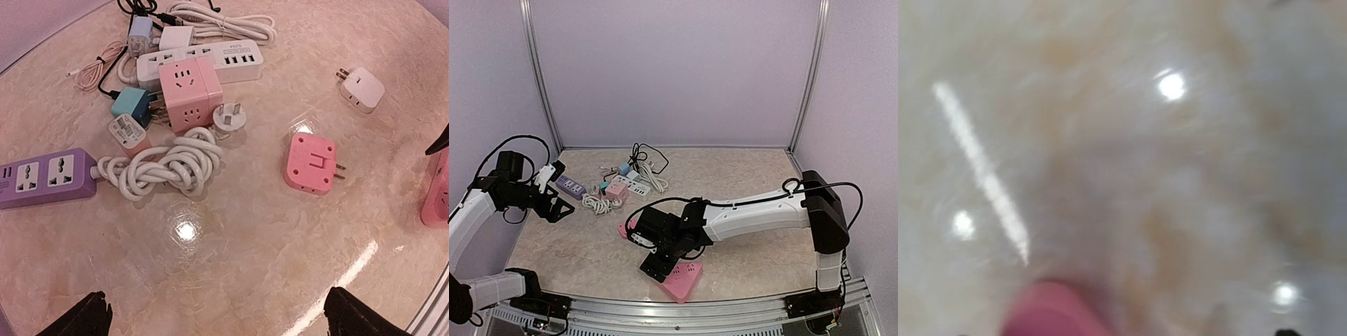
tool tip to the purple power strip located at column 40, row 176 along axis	16.4 centimeters
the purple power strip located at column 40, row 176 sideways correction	left 19.3 centimeters
